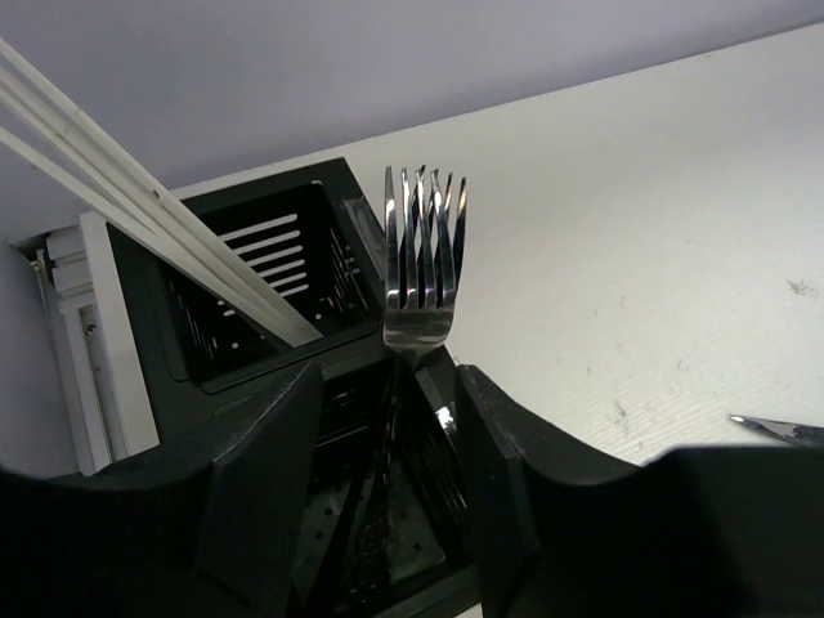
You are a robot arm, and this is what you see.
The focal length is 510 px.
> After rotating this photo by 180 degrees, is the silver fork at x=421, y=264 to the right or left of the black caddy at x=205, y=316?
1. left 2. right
1.
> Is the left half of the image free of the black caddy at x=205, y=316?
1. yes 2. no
2.
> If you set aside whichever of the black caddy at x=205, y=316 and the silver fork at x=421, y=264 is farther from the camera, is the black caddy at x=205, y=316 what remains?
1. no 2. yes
1.
